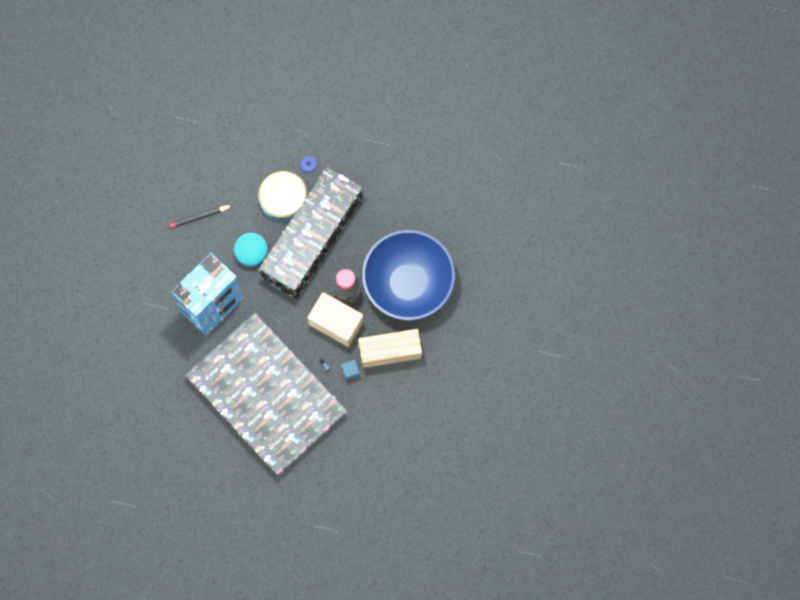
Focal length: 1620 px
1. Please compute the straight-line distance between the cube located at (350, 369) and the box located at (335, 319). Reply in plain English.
Best guess: 0.09 meters.
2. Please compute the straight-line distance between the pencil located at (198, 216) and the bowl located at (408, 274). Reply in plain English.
Best guess: 0.38 meters.
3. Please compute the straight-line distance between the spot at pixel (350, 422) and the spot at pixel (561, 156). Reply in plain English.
Best guess: 0.61 meters.
